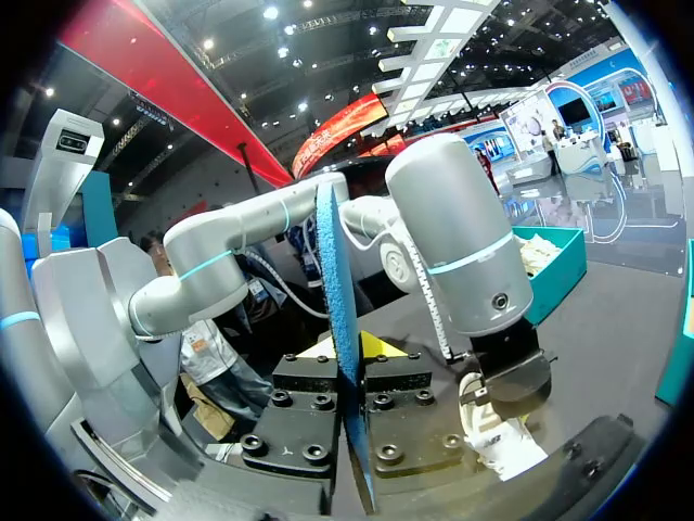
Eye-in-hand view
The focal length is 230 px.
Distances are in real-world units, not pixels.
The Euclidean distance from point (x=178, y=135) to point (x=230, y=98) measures one hundred sixty-eight centimetres.
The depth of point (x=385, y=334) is seventy-eight centimetres.
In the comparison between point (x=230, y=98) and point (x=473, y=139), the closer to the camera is point (x=230, y=98).
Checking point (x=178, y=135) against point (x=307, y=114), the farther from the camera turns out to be point (x=307, y=114).
